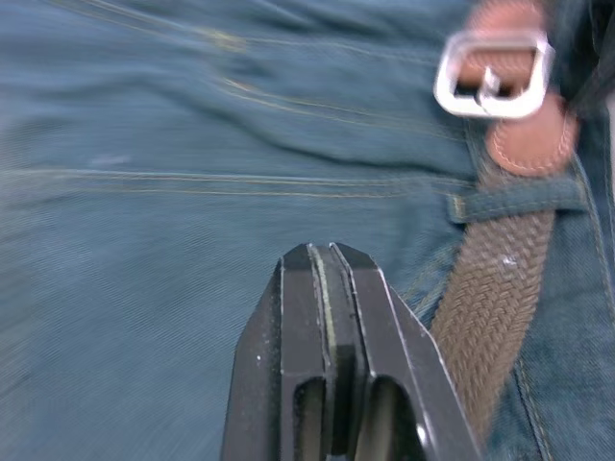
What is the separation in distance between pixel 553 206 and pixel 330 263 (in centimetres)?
11.6

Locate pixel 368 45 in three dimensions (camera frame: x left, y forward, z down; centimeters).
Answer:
(-3.4, 20.8, -10.1)

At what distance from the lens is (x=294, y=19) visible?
0.209 m

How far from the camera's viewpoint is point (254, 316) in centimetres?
6.7

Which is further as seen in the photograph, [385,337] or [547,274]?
[547,274]

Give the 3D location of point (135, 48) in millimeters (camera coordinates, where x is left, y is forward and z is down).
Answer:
(92, 203, -97)

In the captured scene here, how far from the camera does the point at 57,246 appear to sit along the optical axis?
0.171 m

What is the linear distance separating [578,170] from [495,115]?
0.040 m

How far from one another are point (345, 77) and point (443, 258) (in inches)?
4.24

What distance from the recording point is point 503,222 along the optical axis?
0.505 ft

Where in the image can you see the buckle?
[493, 74]

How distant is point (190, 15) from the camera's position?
8.17 inches

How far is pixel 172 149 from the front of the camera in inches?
7.37

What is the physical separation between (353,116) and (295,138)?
33mm

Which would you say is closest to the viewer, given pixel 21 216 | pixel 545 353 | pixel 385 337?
pixel 385 337

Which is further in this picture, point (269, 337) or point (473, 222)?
point (473, 222)

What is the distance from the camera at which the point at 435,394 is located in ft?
0.184

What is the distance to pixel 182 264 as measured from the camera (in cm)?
17.0
